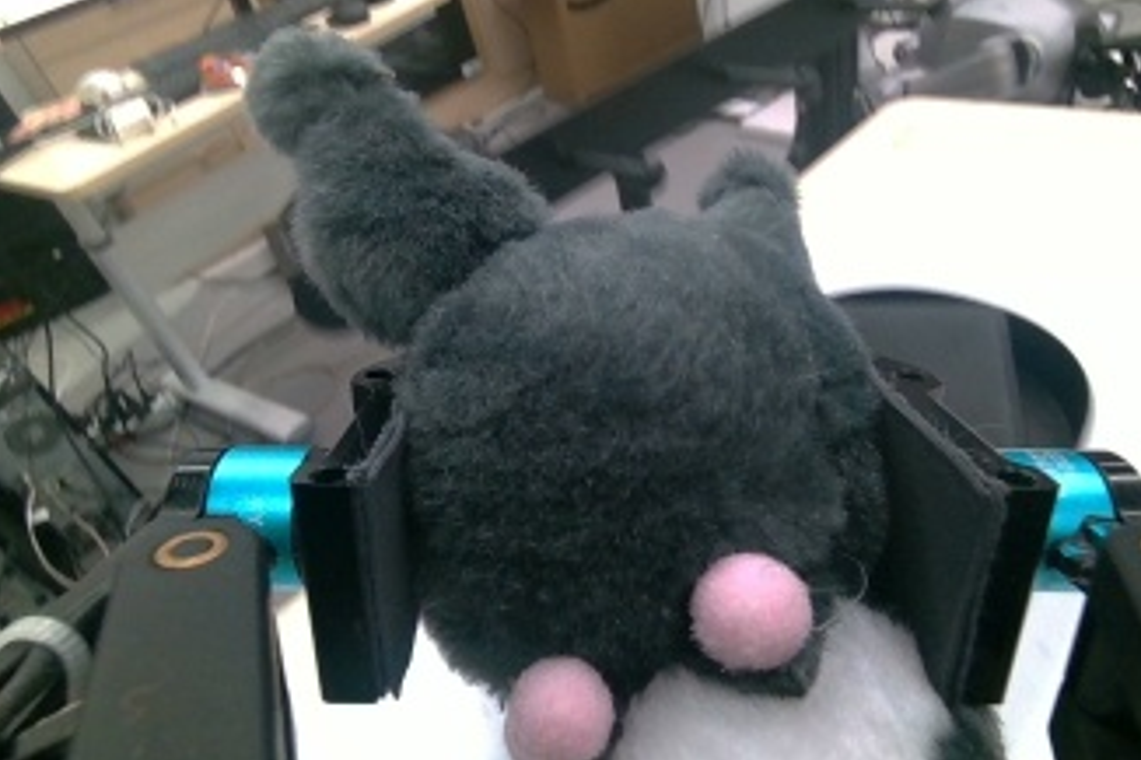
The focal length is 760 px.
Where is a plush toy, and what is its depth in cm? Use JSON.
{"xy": [638, 394], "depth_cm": 8.0}
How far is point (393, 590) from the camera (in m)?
0.082
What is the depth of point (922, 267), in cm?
44.8
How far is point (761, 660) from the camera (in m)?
0.075
